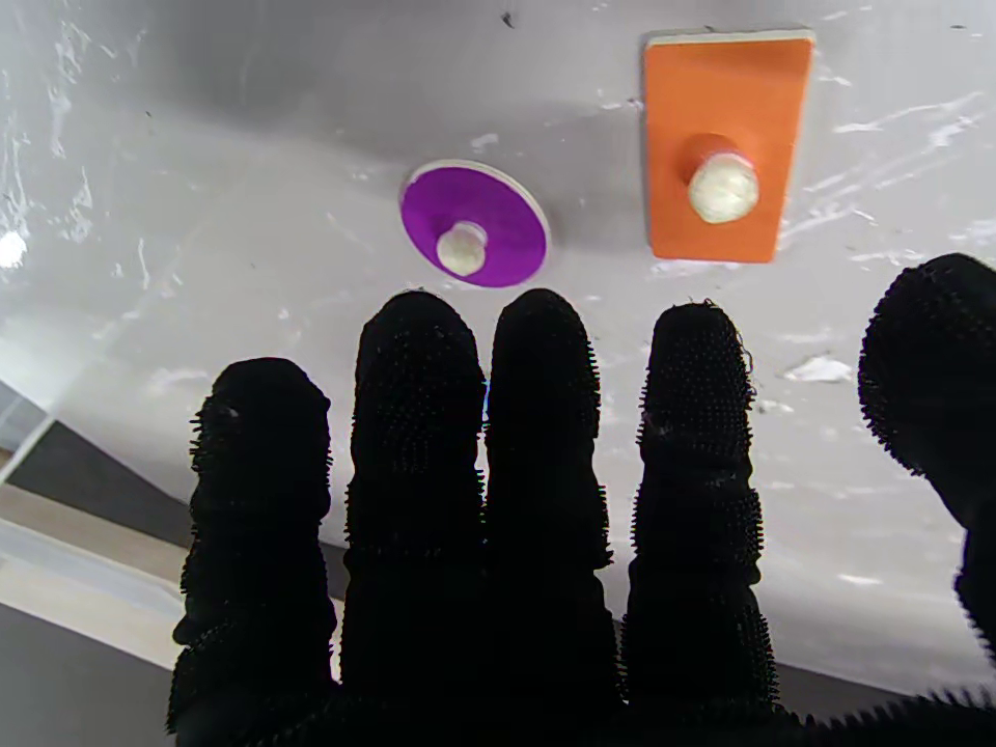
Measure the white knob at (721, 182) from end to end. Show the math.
True size ≈ 1.4 cm
Opposite edges: (715, 155), (731, 220)
Size in the image = √((731 − 715)² + (220 − 155)²) = 67 px
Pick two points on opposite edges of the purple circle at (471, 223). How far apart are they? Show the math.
True size ≈ 4.2 cm
Opposite edges: (406, 186), (541, 263)
Size in the image = √((541 − 406)² + (263 − 186)²) = 155 px
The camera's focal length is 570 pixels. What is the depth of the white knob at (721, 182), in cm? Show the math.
Distance = focal length × true size ÷ size in the image = 570 × 1.4 ÷ 67 = 11.9 cm
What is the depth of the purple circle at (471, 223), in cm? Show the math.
Distance = focal length × true size ÷ size in the image = 570 × 4.2 ÷ 155 = 15.4 cm
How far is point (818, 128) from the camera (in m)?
0.115
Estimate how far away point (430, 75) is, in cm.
12.7
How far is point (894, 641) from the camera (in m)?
0.359
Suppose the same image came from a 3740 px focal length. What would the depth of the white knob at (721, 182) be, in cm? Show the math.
Distance = focal length × true size ÷ size in the image = 3740 × 1.4 ÷ 67 = 78.1 cm
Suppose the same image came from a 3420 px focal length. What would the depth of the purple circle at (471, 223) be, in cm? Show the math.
Distance = focal length × true size ÷ size in the image = 3420 × 4.2 ÷ 155 = 92.7 cm
